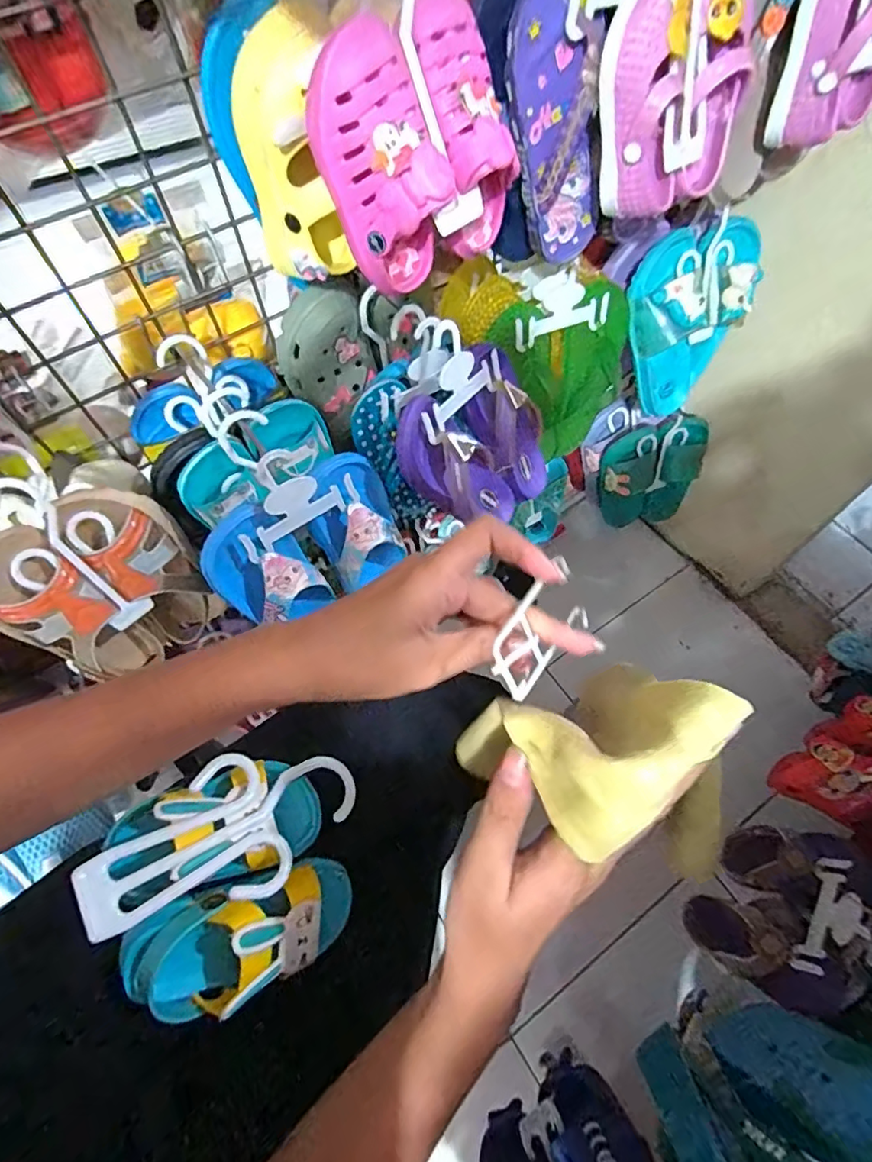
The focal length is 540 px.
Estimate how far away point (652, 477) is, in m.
0.883
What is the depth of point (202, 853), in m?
0.322
